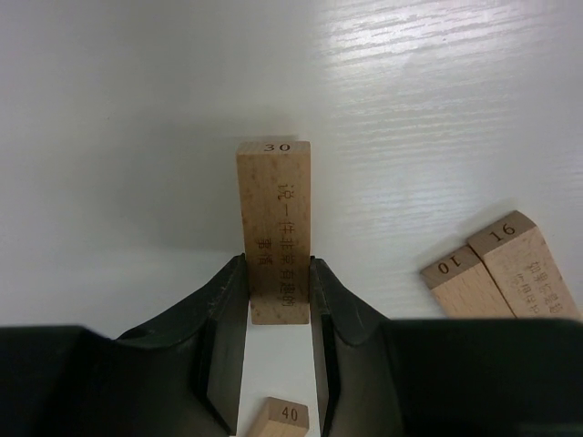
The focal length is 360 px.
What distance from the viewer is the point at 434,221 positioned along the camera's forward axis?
0.503 ft

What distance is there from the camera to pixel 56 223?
149mm

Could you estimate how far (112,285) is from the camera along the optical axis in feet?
0.539

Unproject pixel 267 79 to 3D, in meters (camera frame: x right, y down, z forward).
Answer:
(-0.010, -0.049, 0.125)

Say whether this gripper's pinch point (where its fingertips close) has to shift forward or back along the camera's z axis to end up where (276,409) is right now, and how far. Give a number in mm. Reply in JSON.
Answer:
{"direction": "forward", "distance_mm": 49}

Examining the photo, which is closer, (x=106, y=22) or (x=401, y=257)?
(x=106, y=22)

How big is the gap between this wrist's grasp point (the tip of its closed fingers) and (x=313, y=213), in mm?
25

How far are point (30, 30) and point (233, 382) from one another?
0.425ft

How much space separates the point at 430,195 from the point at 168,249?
0.376 ft

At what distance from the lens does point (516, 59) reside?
12.4cm

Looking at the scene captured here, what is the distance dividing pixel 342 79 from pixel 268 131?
33mm

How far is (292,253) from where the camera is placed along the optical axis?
131 millimetres

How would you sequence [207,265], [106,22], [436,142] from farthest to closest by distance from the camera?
[207,265] > [436,142] > [106,22]

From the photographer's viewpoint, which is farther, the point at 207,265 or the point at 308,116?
the point at 207,265

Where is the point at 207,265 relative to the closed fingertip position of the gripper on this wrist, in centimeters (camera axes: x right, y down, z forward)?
(-3.3, 0.2, 1.1)

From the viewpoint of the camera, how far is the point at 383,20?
0.385ft

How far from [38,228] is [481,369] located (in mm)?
173

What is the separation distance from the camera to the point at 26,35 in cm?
11.7

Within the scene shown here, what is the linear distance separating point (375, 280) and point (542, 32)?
113 mm

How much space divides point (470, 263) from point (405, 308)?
0.040 m

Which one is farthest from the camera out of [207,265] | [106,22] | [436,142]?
[207,265]

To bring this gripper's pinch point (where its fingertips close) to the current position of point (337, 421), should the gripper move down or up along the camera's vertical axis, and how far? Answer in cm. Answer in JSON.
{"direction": "down", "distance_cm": 2.1}

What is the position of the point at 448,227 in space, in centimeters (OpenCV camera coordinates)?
(6.7, 0.4, 15.5)

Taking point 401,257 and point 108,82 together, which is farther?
point 401,257

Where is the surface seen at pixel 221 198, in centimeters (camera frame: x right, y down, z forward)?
(-3.0, -0.8, 14.6)

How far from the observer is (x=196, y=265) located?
0.160 m

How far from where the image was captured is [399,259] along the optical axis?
0.162 meters
